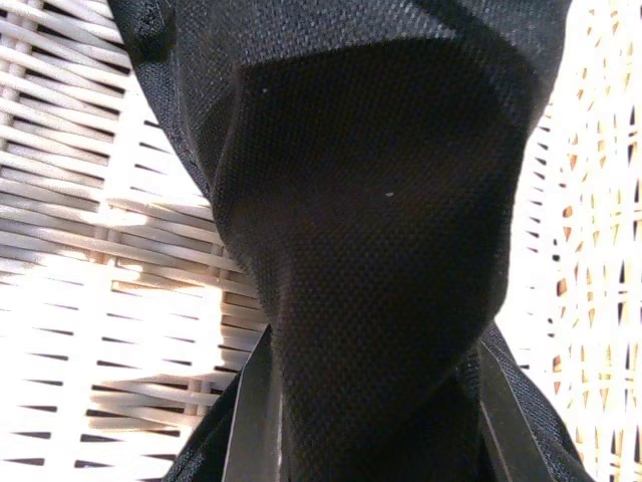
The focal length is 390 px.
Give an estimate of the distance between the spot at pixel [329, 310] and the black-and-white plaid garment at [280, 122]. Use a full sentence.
The camera can't see the black-and-white plaid garment from here.
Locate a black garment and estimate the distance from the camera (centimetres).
[381, 231], 6.8 centimetres
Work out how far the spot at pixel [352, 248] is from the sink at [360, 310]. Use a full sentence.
I can't see the sink here.
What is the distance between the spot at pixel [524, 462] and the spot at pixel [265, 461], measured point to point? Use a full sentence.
As the crow flies, the spot at pixel [524, 462] to the spot at pixel [265, 461] is 5.5 centimetres.
